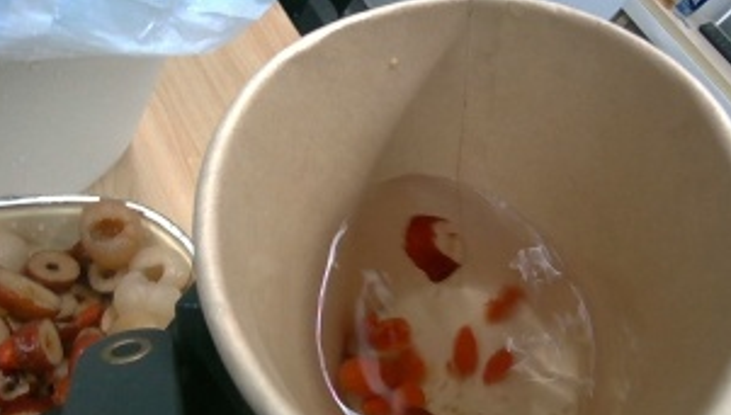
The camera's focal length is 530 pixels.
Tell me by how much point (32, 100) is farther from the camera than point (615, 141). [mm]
130 millimeters
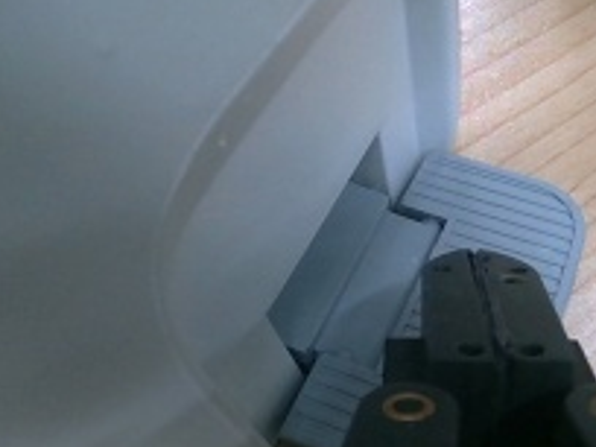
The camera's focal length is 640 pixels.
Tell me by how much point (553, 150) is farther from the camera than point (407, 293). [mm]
40 millimeters
